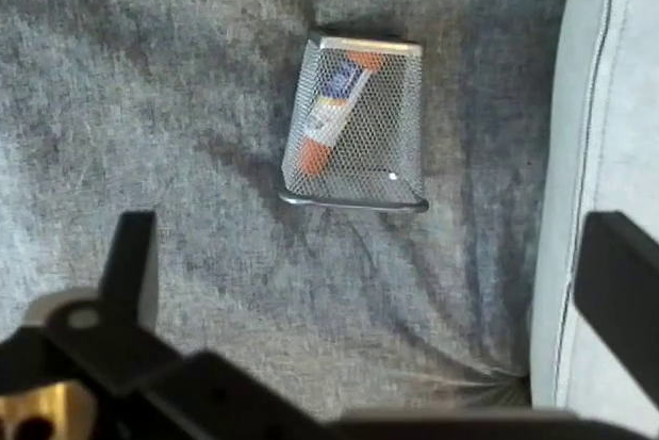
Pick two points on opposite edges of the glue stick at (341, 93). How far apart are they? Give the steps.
Physical size ≈ 9.7 cm
Edges: (301, 168), (364, 52)
Size in the image = √((364 - 301)² + (168 - 52)²) = 132 px
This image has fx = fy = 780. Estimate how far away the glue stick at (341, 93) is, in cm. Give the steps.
Distance from the camera = focal length · physical size / size in the image = 780 · 9.7 / 132 = 57.3 cm
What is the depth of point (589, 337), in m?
0.49
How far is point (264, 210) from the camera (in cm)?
59.8
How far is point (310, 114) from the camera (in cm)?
54.7
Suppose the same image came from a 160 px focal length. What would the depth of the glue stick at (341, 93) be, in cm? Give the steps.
Distance from the camera = focal length · physical size / size in the image = 160 · 9.7 / 132 = 11.8 cm
